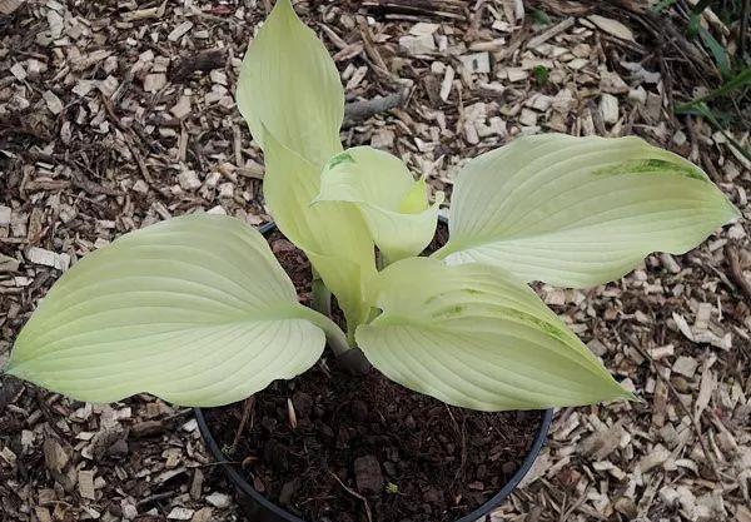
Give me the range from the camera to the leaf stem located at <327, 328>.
0.740 meters
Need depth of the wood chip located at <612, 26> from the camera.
1.076 meters
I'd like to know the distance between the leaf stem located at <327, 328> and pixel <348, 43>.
0.354 meters
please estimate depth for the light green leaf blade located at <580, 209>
0.717 meters
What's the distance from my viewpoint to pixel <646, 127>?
1.038 meters
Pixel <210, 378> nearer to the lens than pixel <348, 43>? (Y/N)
Y
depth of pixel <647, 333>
0.961 meters
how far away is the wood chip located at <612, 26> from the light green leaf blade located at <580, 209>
0.399 meters
